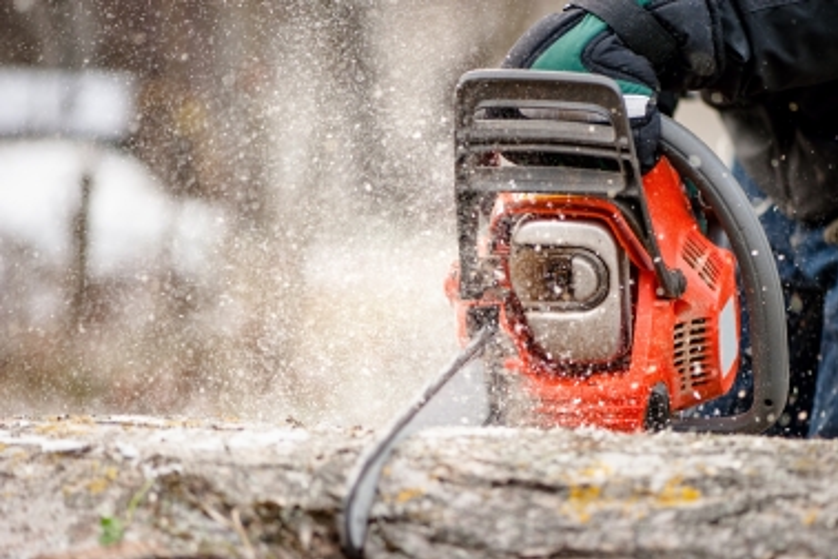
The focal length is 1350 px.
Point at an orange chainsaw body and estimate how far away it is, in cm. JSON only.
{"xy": [657, 322], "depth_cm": 90.4}
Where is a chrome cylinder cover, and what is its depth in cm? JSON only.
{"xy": [573, 289], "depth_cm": 89.2}
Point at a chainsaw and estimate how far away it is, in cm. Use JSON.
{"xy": [590, 278], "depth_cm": 88.6}
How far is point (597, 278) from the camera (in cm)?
88.7
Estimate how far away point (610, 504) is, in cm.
68.2
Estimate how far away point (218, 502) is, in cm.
69.5
